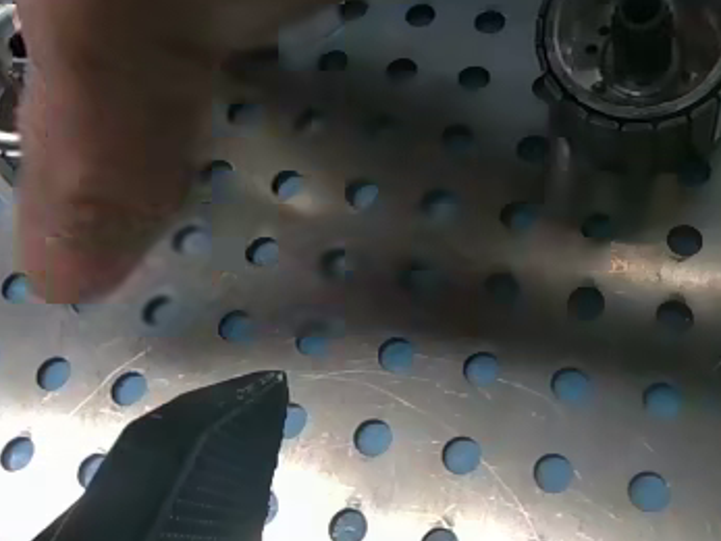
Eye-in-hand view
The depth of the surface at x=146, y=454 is 0.08 meters.
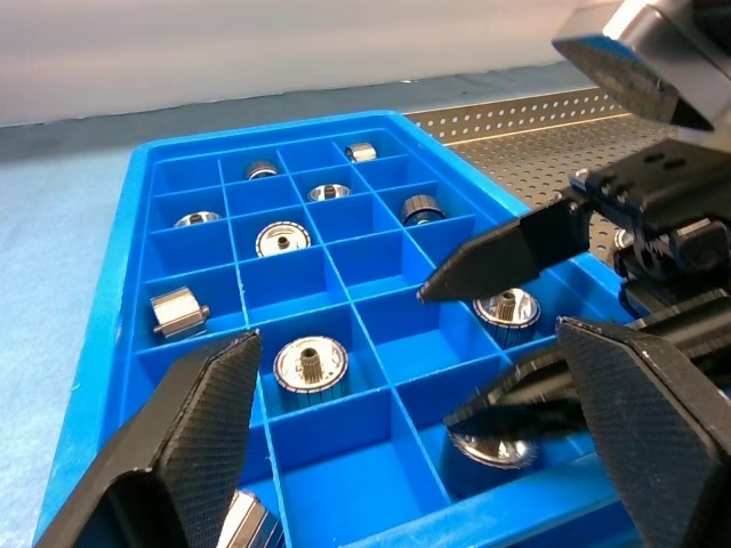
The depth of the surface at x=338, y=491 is 0.18 meters.
